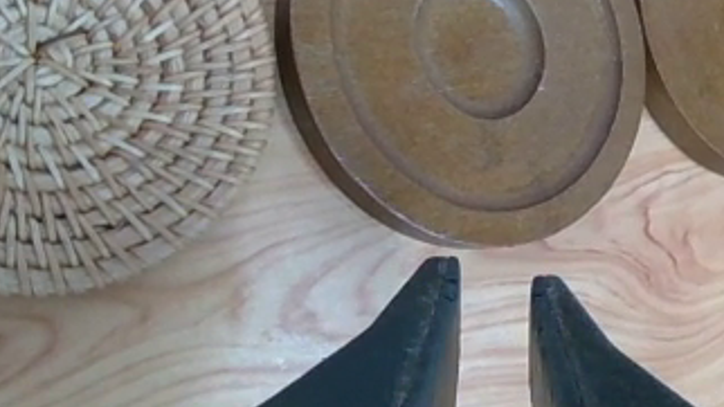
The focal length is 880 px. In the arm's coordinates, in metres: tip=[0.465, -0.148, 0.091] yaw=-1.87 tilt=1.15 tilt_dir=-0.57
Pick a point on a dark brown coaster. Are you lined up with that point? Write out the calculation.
Dark brown coaster: at (464, 77)
Spot straight below the gripper: (330, 302)
Gap right in the image: about 0.031 m
Gap up in the image: about 0.060 m
Image right, in the arm's axes = (cos(yaw), sin(yaw)) = (cos(-1.87), sin(-1.87)) = (-0.295, -0.956)
Image up, in the arm's axes = (-sin(yaw), cos(yaw)) = (0.956, -0.295)
Move = gap right * image right + gap up * image up = 0.031 * (-0.295, -0.956) + 0.060 * (0.956, -0.295) = (0.048, -0.047) m
Goal = tip + move = (0.465, -0.148) + (0.048, -0.047) = (0.513, -0.195) m
Length of the move = sqrt(0.048^2 + (-0.047)^2) = 0.067 m
Lined up (within 0.02 m)? 0.067 >= 0.02, so no
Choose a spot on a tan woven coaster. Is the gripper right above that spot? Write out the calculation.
Tan woven coaster: at (19, 79)
Spot straight below the gripper: (330, 302)
Gap right in the image: about -0.072 m
Gap up in the image: about 0.041 m
Image right, in the arm's axes = (cos(yaw), sin(yaw)) = (cos(-1.87), sin(-1.87)) = (-0.295, -0.956)
Image up, in the arm's axes = (-sin(yaw), cos(yaw)) = (0.956, -0.295)
Move = gap right * image right + gap up * image up = -0.072 * (-0.295, -0.956) + 0.041 * (0.956, -0.295) = (0.060, 0.057) m
Goal = tip + move = (0.465, -0.148) + (0.060, 0.057) = (0.525, -0.091) m
Length of the move = sqrt(0.060^2 + 0.057^2) = 0.083 m
Lined up (within 0.02 m)? 0.083 >= 0.02, so no
